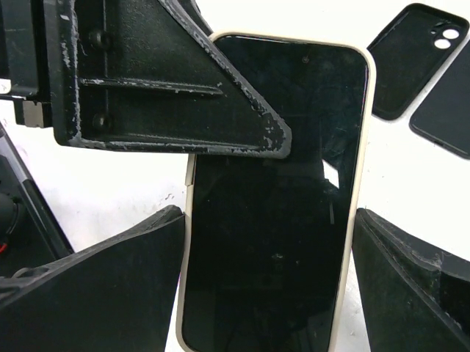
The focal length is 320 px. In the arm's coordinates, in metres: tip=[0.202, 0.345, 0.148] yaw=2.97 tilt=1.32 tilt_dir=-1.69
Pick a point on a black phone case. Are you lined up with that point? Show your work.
Black phone case: at (410, 59)
Going straight down, the gripper lands at: (268, 214)
Offset right in the image ≈ 0.125 m
Offset up in the image ≈ 0.215 m
Image right, in the arm's axes = (cos(yaw), sin(yaw)) = (cos(2.97), sin(2.97)) = (-0.985, 0.171)
Image up, in the arm's axes = (-sin(yaw), cos(yaw)) = (-0.171, -0.985)
Move = offset right × image right + offset up × image up = 0.125 × (-0.985, 0.171) + 0.215 × (-0.171, -0.985) = (-0.160, -0.190) m
Goal = tip + move = (0.202, 0.345) + (-0.160, -0.190) = (0.042, 0.155) m
Length of the move = √((-0.160)² + (-0.190)²) = 0.248 m
Lined up (within 0.02 m)? 0.248 ≥ 0.02, so no
